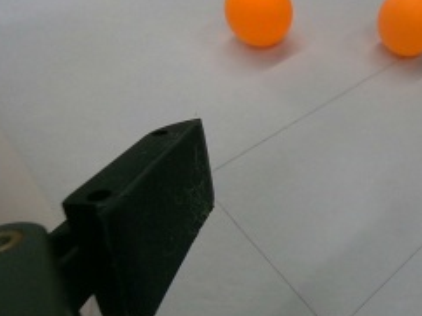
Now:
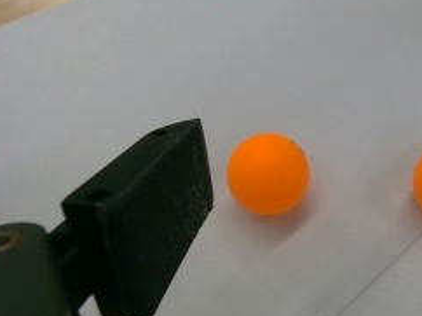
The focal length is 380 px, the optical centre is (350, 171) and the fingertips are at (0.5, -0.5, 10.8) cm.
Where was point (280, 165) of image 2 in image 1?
[269, 2]
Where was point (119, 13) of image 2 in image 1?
out of view
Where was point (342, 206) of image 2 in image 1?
[321, 49]
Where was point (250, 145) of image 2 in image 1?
out of view
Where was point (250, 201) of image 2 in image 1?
[245, 31]
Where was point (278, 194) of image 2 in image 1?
[268, 25]
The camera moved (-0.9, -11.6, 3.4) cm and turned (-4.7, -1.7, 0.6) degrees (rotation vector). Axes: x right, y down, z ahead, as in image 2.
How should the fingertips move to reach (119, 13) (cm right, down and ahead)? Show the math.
Match in image 1: out of view, so can't triangulate
Estimated depth ≈ 27.7 cm
Right of the camera ≈ -17.0 cm
Down from the camera ≈ -11.7 cm
From the fingertips = (right, down, depth) - fingertips = (-17.0, -11.7, 27.7) - (0.5, -0.5, 10.8) = (-17.5, -11.2, 16.9) cm
Between the fingers? no
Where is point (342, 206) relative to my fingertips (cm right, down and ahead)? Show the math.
Match in image 1: (321, 49)
Lens distortion: small
Corrected for the turn = (321, 49) rotated by (4.7, 1.7, -0.6) degrees = (330, 14)
Parallax in y = 14 - 206 = -192 px
Pixels from centre = 14 - 171 = -157 px
Depth = (focal length * move down - pixels from centre * move ahead) / parallax = (380 * (-11.6) - (-157) * 3.4) / (-192) = (-4408 - (-533.8)) / (-192) = -3874.2 / (-192) = 20.2 cm
Right of the camera = (x - centre x) * depth / focal length = (342 - 350) * 20.2 / 380 = -0.4 cm
Down from the camera = (y - centre y) * depth / focal length = (206 - 171) * 20.2 / 380 = 1.9 cm
From the fingertips = (right, down, depth) - fingertips = (-0.4, 1.9, 20.2) - (0.5, -0.5, 10.8) = (-0.9, 2.4, 9.4) cm
Between the fingers? no
